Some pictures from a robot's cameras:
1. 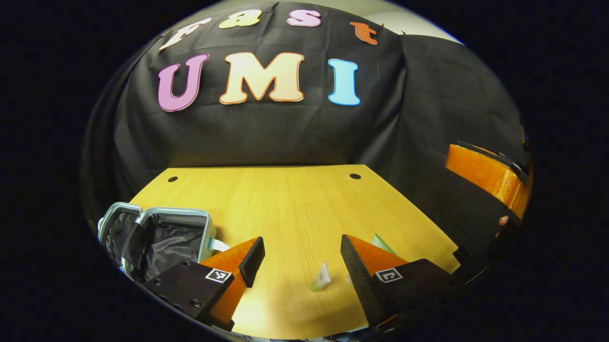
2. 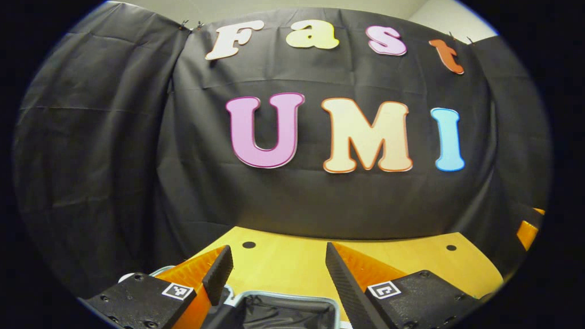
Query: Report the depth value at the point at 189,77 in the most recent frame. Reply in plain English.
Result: 68.3 cm.
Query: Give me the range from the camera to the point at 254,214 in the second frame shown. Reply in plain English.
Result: Around 72.6 cm.
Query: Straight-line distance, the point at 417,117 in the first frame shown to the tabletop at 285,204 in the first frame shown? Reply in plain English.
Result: Best guess: 80.1 cm.
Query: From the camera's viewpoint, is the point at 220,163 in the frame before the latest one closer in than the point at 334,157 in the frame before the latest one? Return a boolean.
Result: true
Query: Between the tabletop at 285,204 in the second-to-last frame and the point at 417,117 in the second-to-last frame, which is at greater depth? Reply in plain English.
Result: the point at 417,117 in the second-to-last frame
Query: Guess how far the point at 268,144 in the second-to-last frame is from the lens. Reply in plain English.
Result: About 64.5 cm from the camera.
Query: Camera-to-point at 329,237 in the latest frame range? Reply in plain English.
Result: The camera is 67.5 cm from the point at 329,237 in the latest frame.
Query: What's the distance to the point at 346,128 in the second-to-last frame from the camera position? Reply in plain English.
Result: Approximately 66.7 cm.
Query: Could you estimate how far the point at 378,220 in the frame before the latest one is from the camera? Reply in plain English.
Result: It's about 40.0 cm away.
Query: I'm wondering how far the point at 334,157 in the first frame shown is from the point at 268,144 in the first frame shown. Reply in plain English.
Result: Around 32.8 cm.
